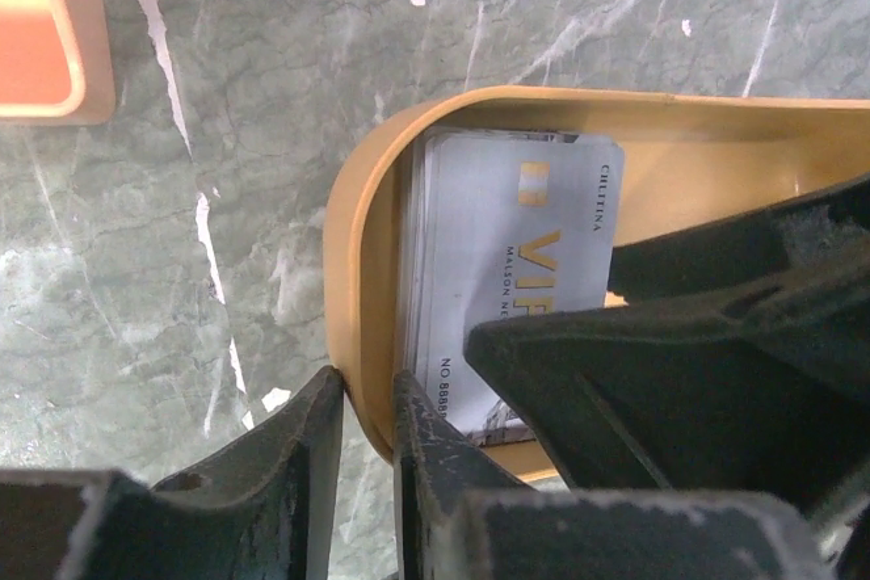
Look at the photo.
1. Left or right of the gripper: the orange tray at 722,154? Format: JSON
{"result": "right"}
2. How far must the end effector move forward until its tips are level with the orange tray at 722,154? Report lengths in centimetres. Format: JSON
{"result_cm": 9.0}
